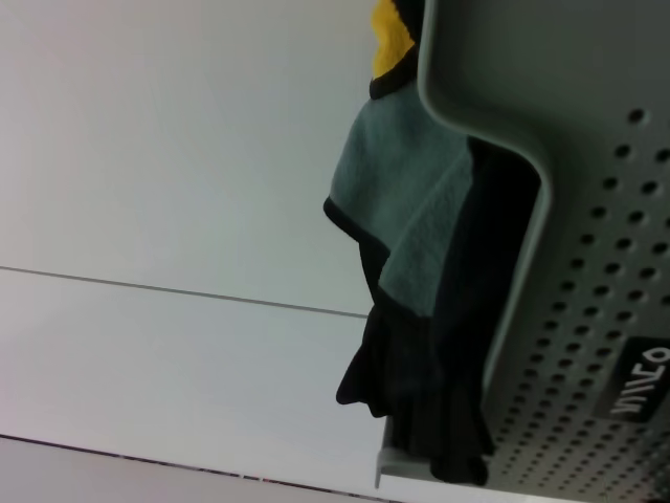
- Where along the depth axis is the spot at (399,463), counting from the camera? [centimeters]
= 31.8
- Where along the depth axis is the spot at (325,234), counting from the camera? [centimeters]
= 60.6
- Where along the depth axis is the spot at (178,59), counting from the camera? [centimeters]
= 50.9
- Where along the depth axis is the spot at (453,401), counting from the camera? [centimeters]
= 25.0
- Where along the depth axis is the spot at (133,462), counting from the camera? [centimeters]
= 91.8
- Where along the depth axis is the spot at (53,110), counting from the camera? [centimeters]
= 56.0
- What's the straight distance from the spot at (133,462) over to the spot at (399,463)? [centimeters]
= 71.2
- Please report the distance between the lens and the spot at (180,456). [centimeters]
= 89.7
